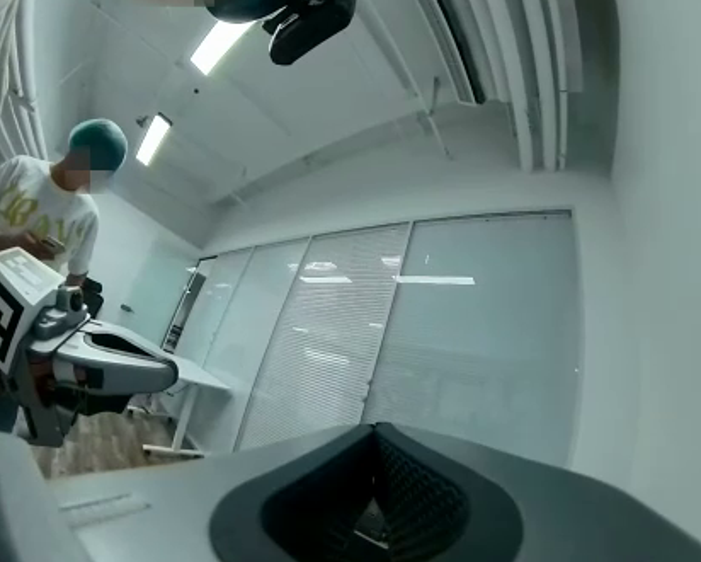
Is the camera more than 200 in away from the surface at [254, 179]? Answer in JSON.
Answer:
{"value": false}
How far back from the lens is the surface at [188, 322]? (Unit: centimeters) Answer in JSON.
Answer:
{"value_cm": 376.0}
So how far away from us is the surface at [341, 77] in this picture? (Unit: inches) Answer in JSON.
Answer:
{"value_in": 86.6}
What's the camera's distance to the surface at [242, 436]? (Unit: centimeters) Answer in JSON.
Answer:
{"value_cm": 201.8}
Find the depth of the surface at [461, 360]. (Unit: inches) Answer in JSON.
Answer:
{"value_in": 53.3}
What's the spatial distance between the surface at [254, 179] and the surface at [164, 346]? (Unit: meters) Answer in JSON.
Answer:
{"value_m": 3.191}
